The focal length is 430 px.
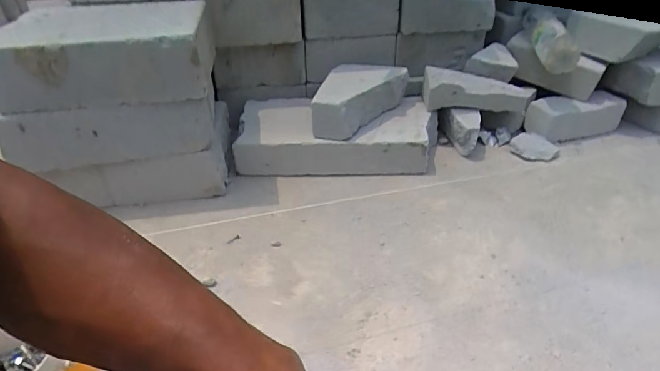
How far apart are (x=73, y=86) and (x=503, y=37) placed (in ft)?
2.823

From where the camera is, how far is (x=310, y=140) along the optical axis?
80.2cm

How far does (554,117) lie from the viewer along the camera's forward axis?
2.876 ft

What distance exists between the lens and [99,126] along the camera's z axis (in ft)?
2.272

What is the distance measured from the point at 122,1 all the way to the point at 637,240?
0.974 m

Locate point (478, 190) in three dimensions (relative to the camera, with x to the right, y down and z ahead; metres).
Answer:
(0.274, 0.009, 0.792)

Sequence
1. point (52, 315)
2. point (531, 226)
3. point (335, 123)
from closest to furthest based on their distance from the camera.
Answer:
point (52, 315) → point (531, 226) → point (335, 123)

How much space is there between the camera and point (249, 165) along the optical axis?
82.8 centimetres

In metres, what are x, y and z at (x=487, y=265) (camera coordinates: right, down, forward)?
(0.234, 0.119, 0.638)

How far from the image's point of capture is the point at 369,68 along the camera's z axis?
0.913 metres

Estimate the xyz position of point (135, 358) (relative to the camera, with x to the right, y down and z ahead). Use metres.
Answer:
(-0.105, 0.093, 0.232)

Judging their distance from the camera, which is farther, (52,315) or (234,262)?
(234,262)

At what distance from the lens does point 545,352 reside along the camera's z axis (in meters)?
0.522

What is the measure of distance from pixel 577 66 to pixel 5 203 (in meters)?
0.947

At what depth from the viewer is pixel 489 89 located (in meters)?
0.849

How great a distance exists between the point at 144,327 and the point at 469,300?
47.0 centimetres

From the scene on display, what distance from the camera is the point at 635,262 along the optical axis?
0.643 m

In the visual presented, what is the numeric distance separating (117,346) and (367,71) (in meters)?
0.774

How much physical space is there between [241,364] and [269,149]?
0.612 metres

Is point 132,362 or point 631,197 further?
point 631,197

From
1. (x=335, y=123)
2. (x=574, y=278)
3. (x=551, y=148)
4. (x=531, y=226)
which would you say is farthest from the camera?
(x=551, y=148)

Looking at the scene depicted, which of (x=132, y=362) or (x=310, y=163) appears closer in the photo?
(x=132, y=362)

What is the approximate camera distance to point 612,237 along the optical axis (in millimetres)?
680
